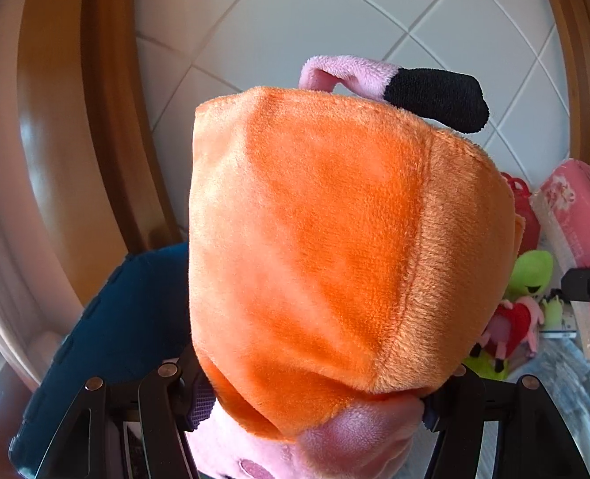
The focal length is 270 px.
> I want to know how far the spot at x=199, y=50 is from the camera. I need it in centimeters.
56.1 cm
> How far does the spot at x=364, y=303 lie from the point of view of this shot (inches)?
2.3 in
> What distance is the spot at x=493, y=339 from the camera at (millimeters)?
411 mm
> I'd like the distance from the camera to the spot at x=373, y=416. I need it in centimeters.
6.2 cm
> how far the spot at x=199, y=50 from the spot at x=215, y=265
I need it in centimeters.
73.7 cm
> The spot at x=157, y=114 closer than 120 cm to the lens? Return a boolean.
true
